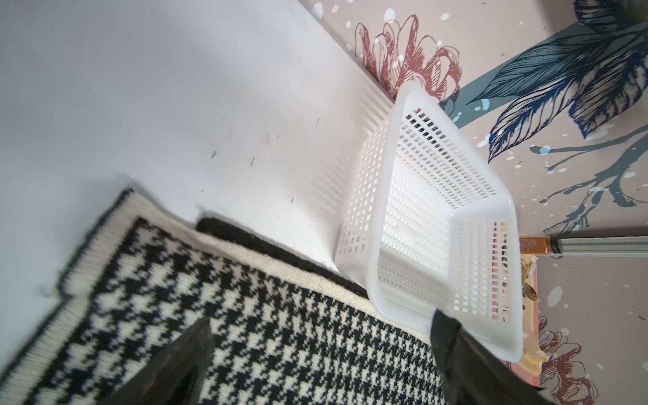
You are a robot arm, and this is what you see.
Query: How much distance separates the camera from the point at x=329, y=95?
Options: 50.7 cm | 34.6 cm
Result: 34.6 cm
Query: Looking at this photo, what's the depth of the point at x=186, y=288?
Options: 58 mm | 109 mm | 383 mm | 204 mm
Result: 204 mm
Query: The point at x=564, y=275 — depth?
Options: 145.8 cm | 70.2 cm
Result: 70.2 cm
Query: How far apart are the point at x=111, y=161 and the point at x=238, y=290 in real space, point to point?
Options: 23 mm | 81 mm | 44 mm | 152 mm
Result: 152 mm
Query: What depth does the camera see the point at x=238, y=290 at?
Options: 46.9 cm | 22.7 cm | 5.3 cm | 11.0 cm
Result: 22.7 cm
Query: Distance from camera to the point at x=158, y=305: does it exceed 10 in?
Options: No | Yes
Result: No
